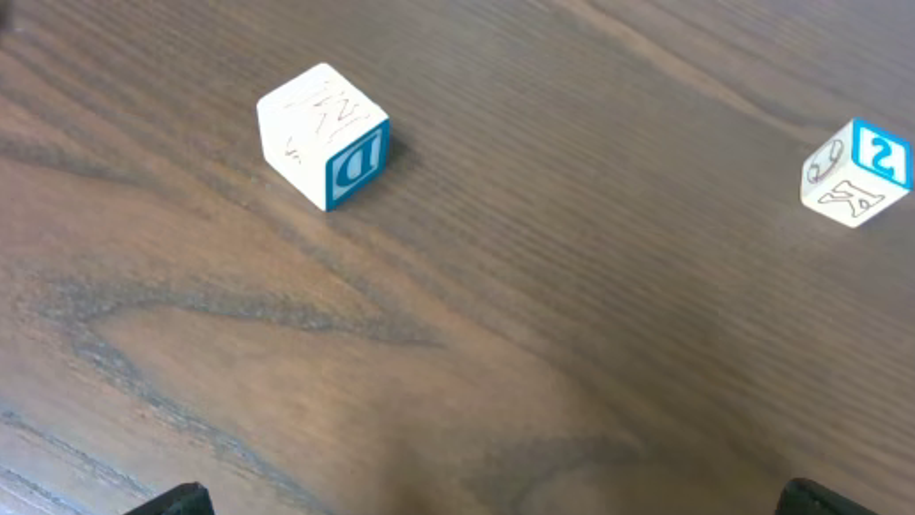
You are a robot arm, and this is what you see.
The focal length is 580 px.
depth reading for the block at (324, 126) = 17.6 cm
the block at (324, 126) est. width = 4.2 cm
